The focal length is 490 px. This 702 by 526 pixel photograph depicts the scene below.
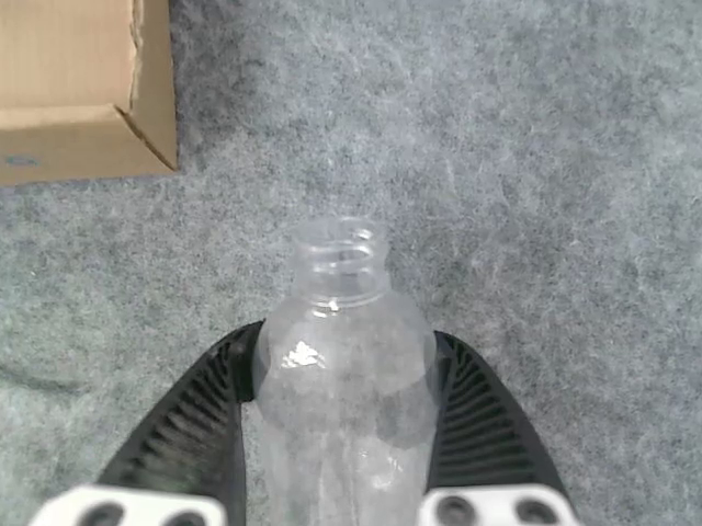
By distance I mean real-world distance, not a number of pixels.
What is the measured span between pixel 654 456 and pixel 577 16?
18.4 cm

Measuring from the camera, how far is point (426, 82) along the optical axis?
0.202m

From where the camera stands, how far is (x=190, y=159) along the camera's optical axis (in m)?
0.188

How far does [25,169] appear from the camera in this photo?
161 mm

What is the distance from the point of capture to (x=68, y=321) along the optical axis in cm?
17.7

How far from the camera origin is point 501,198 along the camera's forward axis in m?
0.200

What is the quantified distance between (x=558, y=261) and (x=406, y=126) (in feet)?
0.268

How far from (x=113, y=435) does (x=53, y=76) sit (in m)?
0.134

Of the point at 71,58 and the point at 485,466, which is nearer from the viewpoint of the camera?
the point at 485,466

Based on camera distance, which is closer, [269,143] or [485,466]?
[485,466]

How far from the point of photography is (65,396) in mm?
172

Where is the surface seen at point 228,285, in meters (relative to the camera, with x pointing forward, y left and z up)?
(0.184, 0.049, -0.008)

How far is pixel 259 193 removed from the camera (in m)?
0.189

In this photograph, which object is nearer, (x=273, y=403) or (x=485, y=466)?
(x=485, y=466)

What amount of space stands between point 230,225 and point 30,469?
107mm

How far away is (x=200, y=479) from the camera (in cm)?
8.2

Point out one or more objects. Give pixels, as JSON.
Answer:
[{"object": "clear bottle", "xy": [339, 362]}, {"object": "box", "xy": [88, 99]}]

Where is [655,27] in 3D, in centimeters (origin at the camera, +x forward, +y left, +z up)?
(21.7, -12.9, 10.4)
